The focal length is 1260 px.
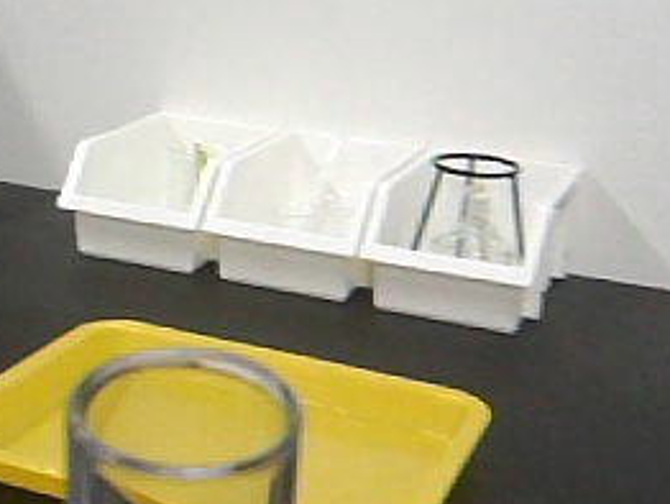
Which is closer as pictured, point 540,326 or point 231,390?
point 231,390

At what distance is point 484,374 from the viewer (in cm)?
107.0

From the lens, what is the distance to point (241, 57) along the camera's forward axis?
1407mm

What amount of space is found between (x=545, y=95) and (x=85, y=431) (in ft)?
4.101

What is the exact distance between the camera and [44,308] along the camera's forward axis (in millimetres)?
1133

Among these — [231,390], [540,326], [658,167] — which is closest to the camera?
[231,390]

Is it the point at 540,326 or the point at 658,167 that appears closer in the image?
the point at 540,326

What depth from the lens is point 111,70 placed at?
146.2 cm

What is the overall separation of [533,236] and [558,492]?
328 millimetres

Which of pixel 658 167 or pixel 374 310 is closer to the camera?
pixel 374 310

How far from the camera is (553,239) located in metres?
1.222

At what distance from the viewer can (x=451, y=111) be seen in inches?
53.28

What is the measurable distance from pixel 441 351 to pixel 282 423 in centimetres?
101.4

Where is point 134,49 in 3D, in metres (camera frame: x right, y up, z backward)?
(-0.230, 0.233, -1.447)

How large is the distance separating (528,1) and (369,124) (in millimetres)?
204

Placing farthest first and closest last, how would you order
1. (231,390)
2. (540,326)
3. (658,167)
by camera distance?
(658,167) > (540,326) > (231,390)

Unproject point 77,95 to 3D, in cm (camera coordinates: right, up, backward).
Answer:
(-30.4, 18.6, -148.4)

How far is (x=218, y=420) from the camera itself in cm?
10.8

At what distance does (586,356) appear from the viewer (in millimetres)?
1127

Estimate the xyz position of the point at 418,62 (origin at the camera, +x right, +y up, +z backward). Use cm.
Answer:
(8.4, 19.7, -135.1)

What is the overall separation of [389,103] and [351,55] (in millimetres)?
66

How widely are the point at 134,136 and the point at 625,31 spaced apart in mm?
509

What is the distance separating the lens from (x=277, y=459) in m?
0.103
